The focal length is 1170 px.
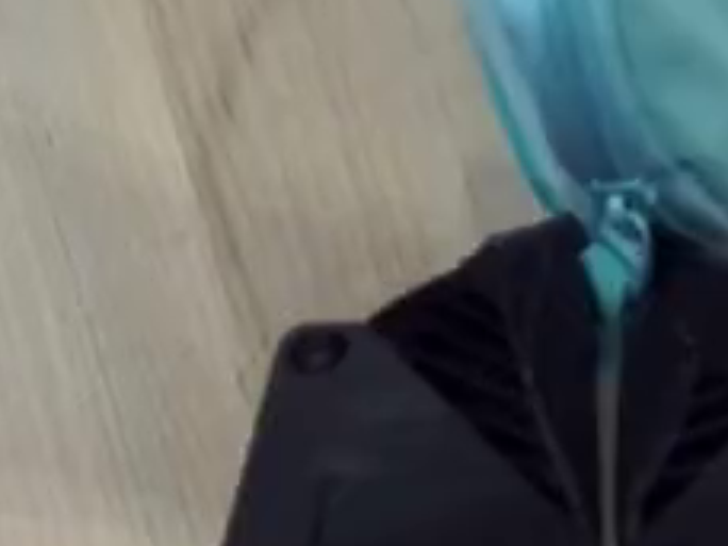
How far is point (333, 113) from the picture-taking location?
26.8 cm

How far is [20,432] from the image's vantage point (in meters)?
0.284

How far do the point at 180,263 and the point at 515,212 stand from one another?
0.252 ft

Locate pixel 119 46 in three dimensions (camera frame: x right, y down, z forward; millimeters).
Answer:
(-56, -53, 286)

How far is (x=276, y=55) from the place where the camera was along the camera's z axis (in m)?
0.274

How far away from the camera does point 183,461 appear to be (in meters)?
0.271

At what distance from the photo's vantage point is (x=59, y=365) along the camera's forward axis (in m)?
0.282

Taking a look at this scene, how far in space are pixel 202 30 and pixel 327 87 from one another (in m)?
0.034

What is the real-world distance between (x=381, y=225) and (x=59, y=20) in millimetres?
94

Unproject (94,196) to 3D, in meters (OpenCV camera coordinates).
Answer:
(-0.060, -0.018, 0.284)

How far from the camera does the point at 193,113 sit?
0.914ft

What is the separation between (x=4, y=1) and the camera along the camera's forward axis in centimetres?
29.6

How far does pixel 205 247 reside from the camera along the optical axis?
0.900 ft

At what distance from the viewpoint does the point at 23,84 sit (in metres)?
0.293

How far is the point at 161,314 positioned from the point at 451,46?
8.8 cm

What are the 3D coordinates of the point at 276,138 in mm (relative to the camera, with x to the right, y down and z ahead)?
(-19, -31, 272)
